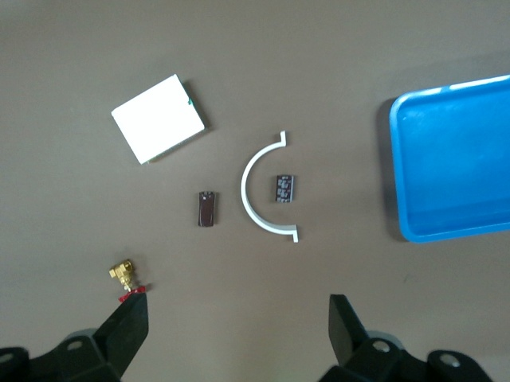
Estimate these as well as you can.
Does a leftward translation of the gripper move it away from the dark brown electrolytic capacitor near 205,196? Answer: nope
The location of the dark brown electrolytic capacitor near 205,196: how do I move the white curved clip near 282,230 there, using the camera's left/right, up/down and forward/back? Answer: left: 0.137 m, up: 0.061 m, back: 0.010 m
